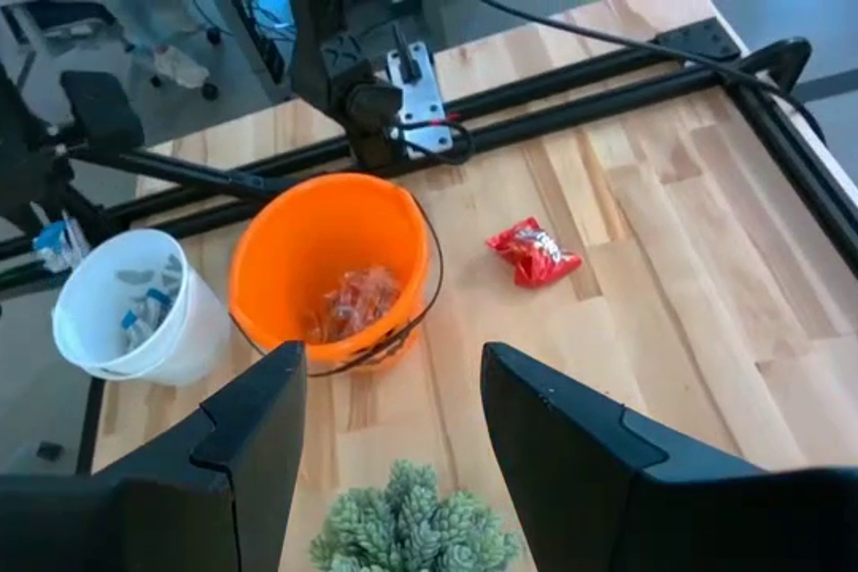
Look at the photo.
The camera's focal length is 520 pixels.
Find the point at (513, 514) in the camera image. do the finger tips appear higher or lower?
higher
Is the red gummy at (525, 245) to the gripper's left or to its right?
right
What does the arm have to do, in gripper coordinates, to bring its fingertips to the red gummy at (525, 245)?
right: 14.6 cm, down: 8.1 cm, forward: 36.9 cm
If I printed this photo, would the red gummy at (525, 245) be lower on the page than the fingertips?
no
